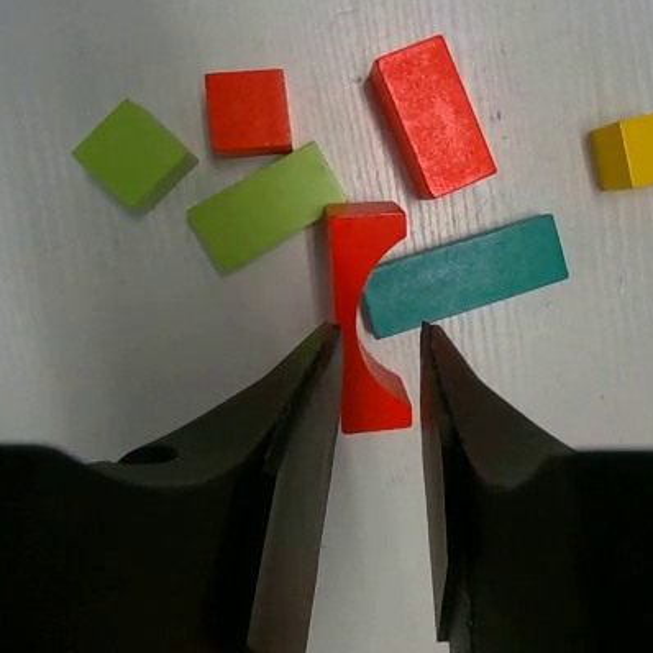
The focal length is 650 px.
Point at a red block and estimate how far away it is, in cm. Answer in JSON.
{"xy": [415, 82], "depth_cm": 21.2}
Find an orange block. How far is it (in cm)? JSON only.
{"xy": [248, 107], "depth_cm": 20.5}
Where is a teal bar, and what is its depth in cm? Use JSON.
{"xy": [496, 266], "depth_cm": 23.3}
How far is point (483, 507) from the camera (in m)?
0.044
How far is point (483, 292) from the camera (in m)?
0.233
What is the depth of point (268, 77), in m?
0.205
